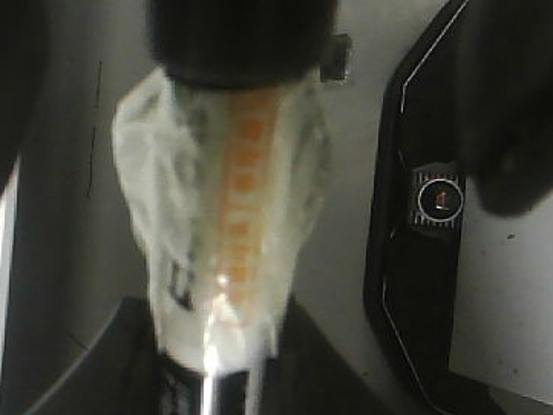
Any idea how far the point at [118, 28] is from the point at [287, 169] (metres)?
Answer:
1.038
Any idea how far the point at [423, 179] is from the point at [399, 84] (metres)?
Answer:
0.158
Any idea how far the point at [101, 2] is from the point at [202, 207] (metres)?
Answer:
1.054
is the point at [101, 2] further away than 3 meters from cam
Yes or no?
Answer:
No
